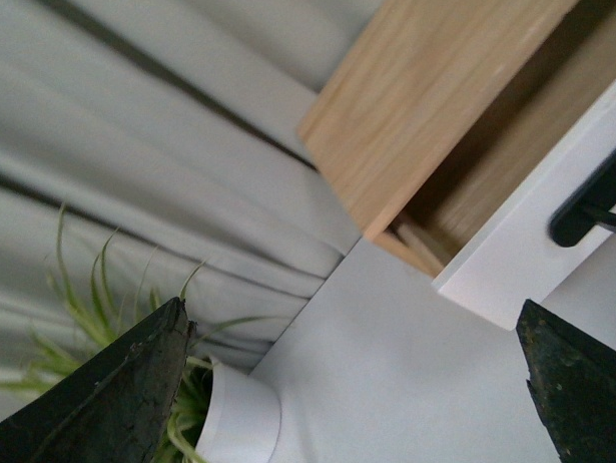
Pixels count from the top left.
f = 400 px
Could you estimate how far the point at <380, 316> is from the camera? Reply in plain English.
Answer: I'd estimate 55.6 cm.
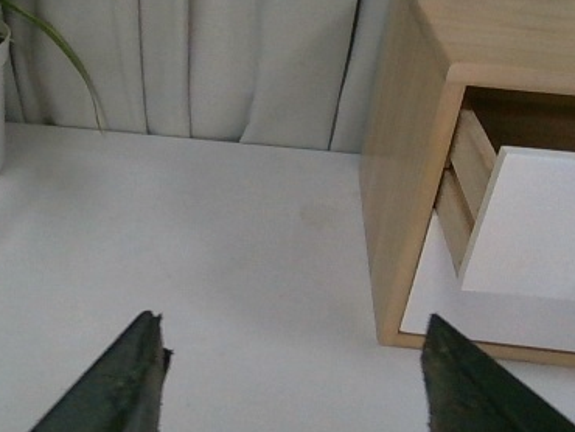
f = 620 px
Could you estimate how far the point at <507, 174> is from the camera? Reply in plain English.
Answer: I'd estimate 29.2 cm.
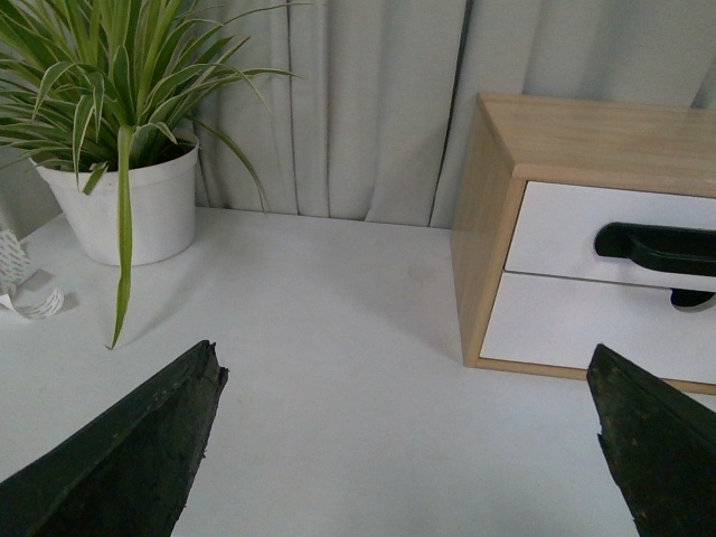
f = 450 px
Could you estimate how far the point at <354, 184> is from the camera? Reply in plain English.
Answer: I'd estimate 67.4 cm.
